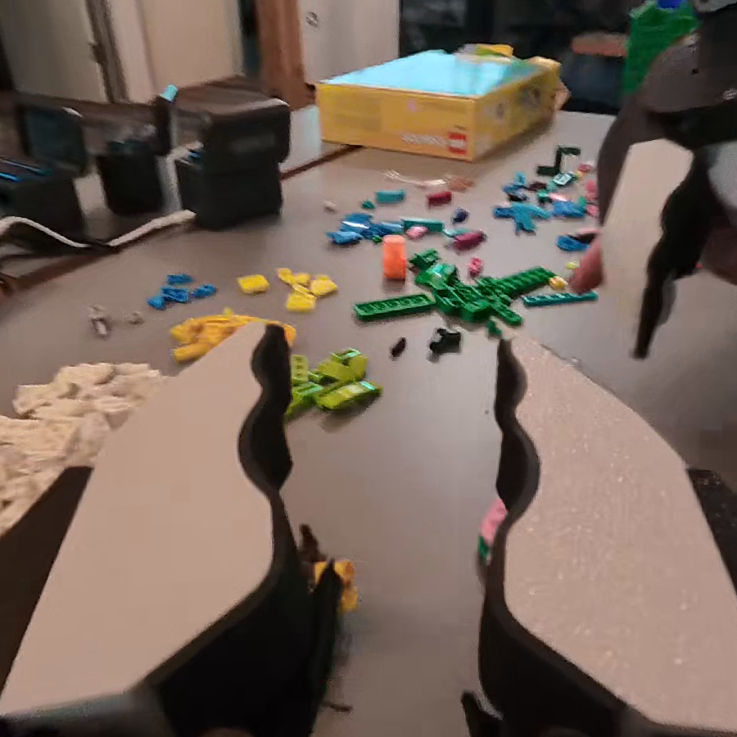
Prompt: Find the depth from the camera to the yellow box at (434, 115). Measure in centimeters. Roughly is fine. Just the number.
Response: 68

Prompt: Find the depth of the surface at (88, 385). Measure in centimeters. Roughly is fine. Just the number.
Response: 33

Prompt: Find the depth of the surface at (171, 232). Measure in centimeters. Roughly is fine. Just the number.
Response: 52

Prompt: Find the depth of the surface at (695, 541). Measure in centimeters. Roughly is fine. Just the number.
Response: 8

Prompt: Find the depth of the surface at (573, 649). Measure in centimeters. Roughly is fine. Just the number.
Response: 7

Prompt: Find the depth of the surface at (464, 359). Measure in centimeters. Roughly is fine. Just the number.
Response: 36

